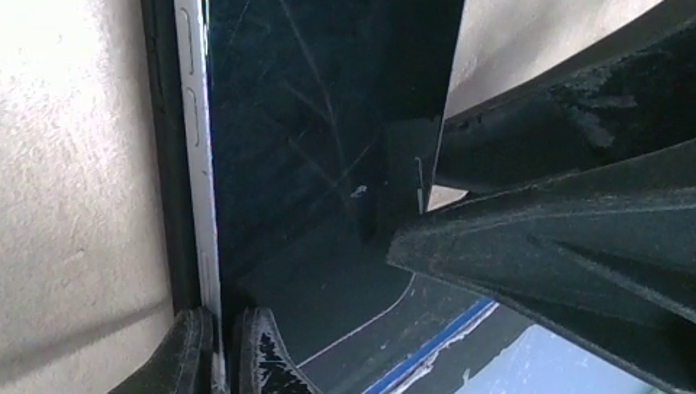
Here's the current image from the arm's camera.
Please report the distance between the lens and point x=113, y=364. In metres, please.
Approx. 0.147 m.
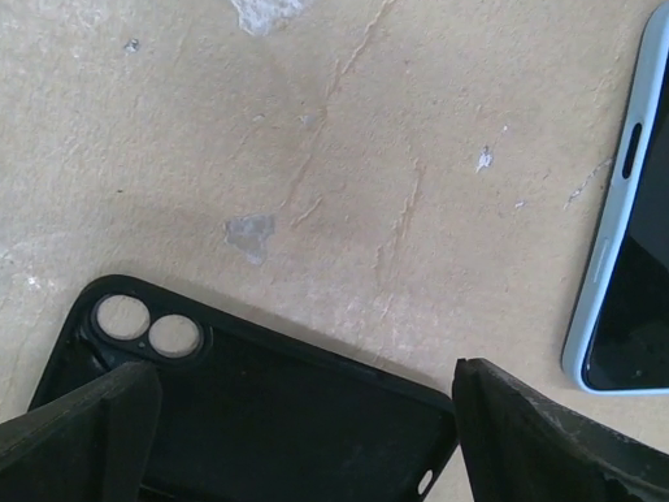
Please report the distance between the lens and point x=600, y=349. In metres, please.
Approx. 0.217 m.
